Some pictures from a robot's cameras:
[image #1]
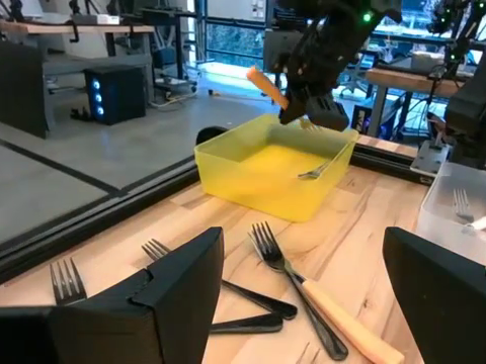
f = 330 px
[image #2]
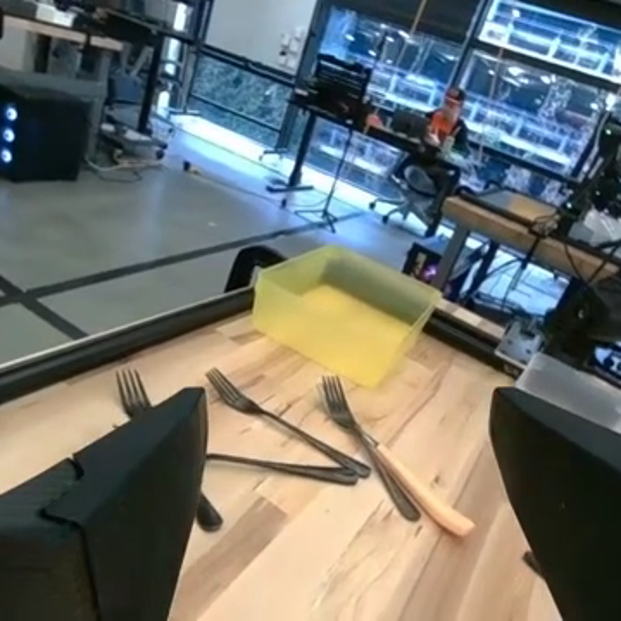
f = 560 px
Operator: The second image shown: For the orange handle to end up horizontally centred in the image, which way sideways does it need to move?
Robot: left
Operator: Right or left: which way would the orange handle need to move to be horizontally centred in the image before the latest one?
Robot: left
